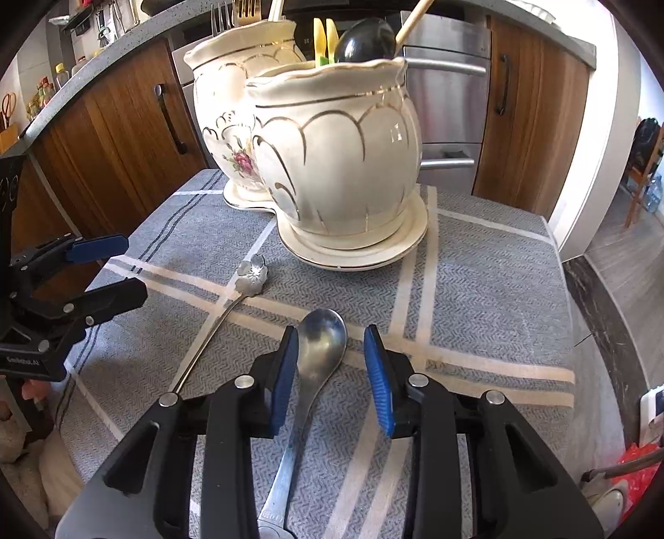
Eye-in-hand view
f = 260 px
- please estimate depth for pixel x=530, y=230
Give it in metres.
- 0.160 metres
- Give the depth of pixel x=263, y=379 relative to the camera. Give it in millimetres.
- 80 millimetres
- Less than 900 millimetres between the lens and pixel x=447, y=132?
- Yes
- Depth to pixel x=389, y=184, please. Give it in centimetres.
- 10.9 centimetres
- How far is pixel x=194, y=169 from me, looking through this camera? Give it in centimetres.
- 42.2 centimetres
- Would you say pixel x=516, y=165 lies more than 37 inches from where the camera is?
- No
